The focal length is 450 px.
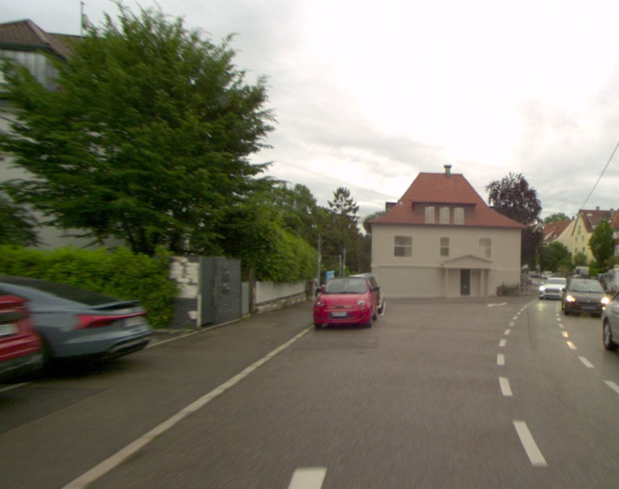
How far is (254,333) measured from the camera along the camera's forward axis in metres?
12.8

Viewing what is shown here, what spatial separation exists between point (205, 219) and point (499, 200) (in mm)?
38077

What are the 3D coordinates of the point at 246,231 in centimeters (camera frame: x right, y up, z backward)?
(-204, 43, -1735)

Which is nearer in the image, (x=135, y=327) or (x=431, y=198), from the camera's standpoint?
(x=135, y=327)

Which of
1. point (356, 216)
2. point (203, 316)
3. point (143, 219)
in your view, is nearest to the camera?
point (203, 316)

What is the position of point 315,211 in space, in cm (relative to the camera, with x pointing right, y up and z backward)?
(114, 337, -4795)

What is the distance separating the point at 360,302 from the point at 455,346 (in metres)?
3.99

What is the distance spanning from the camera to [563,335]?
9821mm

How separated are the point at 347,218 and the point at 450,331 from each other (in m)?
66.4

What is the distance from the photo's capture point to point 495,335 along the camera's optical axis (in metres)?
10.4

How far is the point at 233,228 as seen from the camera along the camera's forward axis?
15573 mm

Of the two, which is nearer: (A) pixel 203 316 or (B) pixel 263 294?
(A) pixel 203 316

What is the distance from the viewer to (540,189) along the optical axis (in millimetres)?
46360

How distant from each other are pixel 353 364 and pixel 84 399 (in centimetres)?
397

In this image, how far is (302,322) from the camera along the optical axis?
52.0 feet

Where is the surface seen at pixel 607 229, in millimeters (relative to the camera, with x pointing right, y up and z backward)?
(52056, 3206, -68231)

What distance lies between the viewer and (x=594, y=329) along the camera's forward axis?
1093 centimetres

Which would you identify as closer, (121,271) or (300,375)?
(300,375)

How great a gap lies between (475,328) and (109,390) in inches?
345

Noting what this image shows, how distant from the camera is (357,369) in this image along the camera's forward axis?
25.3 ft

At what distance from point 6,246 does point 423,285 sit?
2584 cm

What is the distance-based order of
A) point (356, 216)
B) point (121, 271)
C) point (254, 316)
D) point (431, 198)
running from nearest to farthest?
point (121, 271) → point (254, 316) → point (431, 198) → point (356, 216)

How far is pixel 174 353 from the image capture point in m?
9.83
